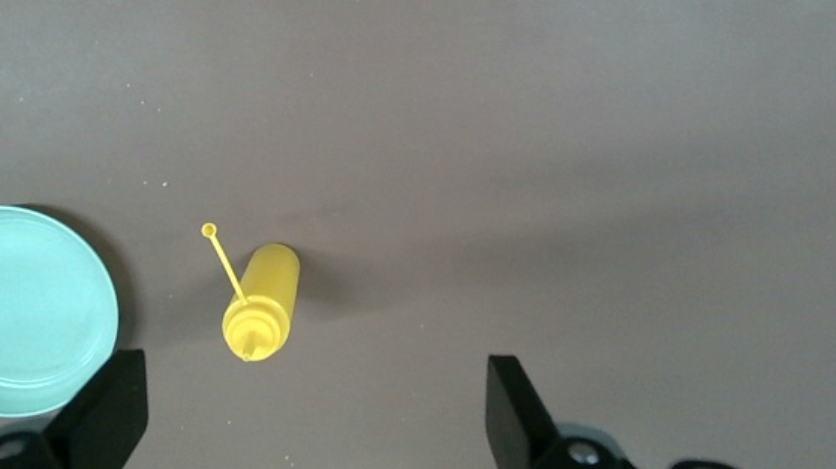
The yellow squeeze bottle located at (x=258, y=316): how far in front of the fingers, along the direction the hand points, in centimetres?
~23.2 centimetres
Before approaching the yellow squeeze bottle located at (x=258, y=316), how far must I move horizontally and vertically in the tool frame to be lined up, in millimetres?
Left: 58 millimetres, then down: 81 millimetres
